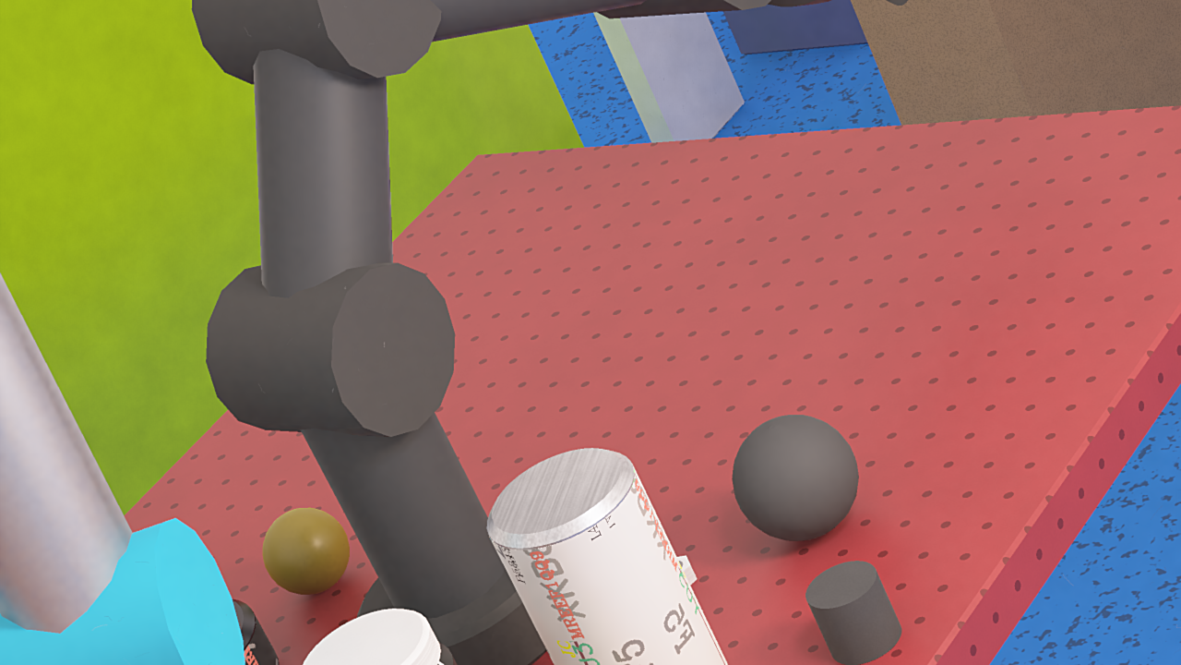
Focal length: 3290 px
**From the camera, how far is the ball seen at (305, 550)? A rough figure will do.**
1.6 m.

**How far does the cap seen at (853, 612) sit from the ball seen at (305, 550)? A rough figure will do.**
0.3 m.

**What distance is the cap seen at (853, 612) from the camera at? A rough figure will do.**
1.4 m.

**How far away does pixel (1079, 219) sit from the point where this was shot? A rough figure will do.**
1.6 m.

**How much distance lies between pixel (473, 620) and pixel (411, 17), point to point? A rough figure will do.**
0.3 m.

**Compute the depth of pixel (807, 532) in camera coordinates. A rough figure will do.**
1.5 m.

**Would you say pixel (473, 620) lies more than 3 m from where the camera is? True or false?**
False.

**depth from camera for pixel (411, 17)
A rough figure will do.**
1.4 m.

